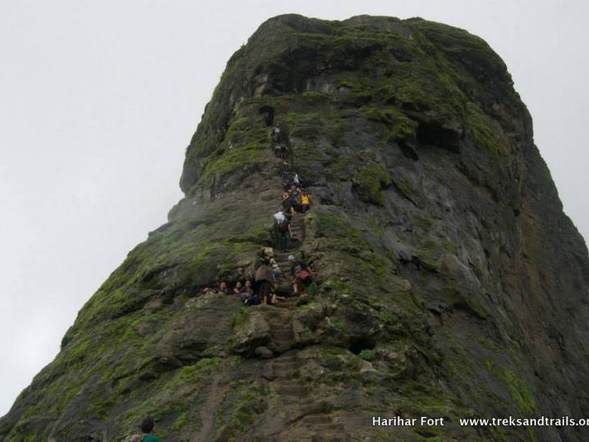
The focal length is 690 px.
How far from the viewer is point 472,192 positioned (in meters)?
39.7

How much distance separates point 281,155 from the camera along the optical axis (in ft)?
115

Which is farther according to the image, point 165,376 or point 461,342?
point 461,342

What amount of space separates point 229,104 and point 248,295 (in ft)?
81.7

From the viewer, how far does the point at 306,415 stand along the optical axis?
16800 mm

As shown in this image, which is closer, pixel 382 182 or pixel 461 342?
pixel 461 342

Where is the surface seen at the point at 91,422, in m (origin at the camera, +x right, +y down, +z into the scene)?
(-5.62, 5.57, 19.11)

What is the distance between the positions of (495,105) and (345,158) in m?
20.6

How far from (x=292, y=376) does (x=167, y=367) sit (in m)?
3.78

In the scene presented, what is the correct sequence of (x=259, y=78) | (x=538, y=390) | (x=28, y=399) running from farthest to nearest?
1. (x=259, y=78)
2. (x=538, y=390)
3. (x=28, y=399)

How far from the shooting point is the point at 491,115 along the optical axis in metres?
50.4

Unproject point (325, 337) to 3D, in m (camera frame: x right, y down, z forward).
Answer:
(0.89, 3.40, 20.15)

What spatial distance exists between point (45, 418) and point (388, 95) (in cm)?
2772

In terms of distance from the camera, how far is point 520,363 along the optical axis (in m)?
28.3

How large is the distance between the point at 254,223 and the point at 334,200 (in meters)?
4.85

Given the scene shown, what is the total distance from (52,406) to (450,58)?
39.7 meters

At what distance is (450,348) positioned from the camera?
24347mm

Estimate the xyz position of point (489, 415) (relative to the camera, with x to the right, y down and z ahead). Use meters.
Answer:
(6.09, 6.09, 21.73)

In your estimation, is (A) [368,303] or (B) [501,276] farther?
(B) [501,276]

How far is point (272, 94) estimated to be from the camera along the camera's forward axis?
43021 mm

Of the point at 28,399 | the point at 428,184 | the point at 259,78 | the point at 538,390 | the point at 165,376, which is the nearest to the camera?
the point at 165,376

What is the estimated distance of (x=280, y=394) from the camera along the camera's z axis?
1806 cm

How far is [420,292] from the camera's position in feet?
89.2
